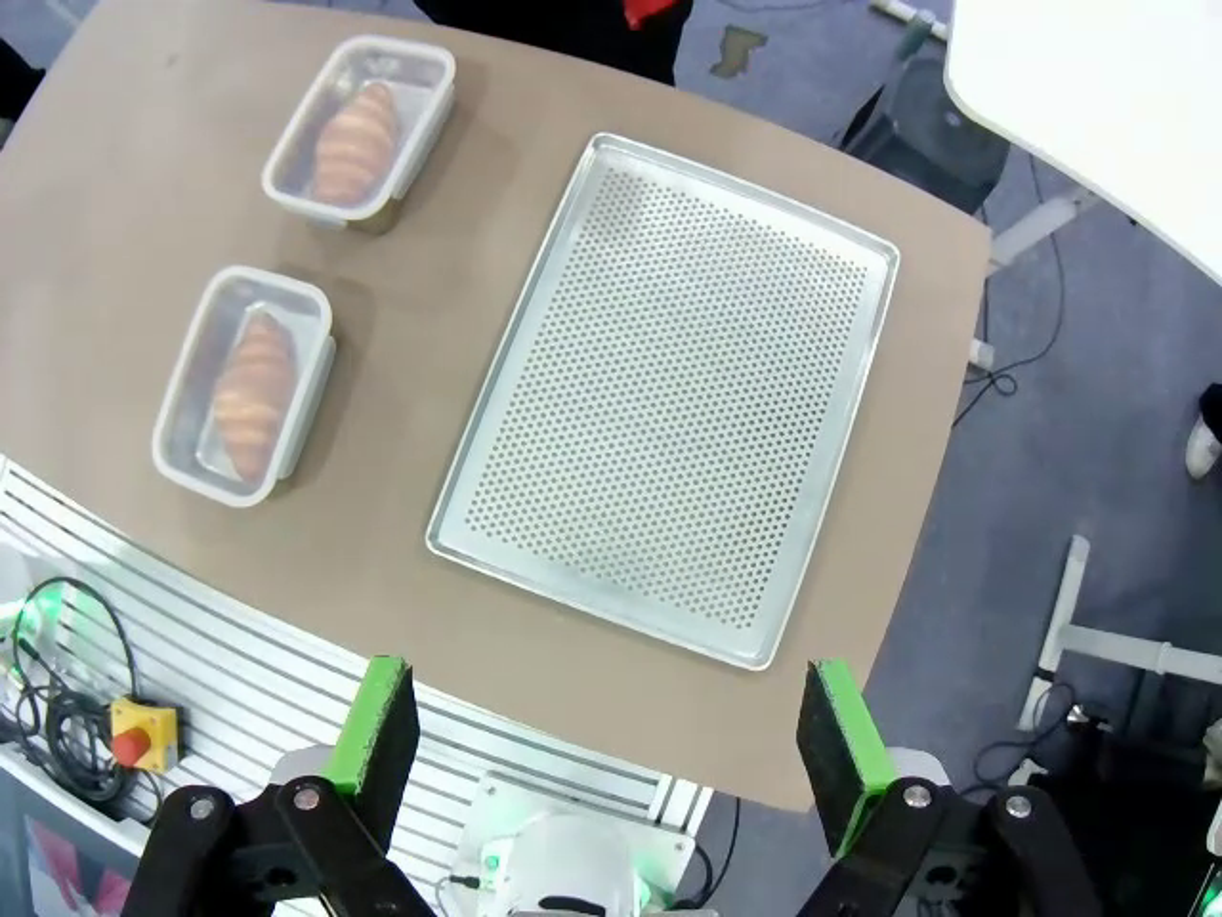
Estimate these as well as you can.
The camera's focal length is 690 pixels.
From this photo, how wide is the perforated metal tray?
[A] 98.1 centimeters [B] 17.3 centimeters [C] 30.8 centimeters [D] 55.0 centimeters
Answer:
C
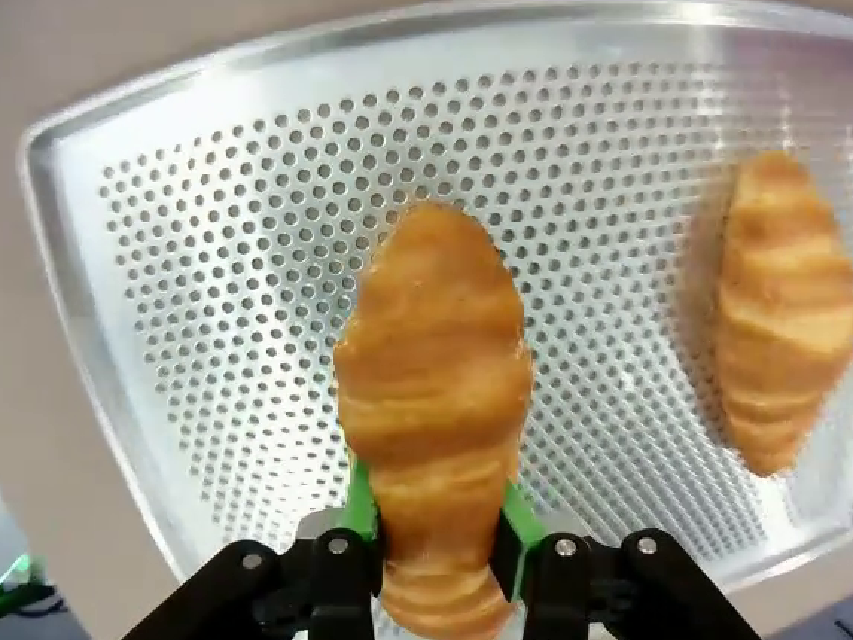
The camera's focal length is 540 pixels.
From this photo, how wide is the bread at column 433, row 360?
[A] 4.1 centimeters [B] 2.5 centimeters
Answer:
A
